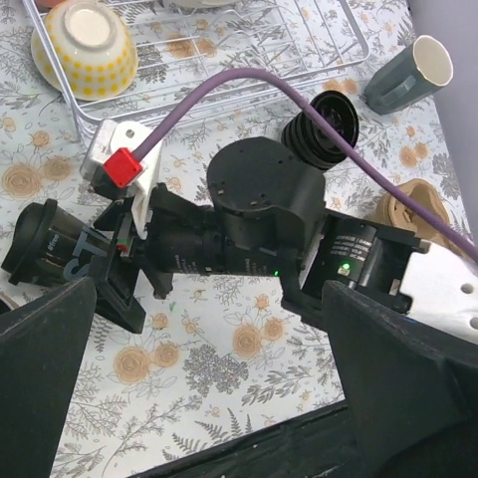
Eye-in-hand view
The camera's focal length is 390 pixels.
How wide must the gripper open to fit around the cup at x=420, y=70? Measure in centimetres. About 7.7 cm.
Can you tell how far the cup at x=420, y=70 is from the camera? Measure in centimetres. About 56.2 cm.
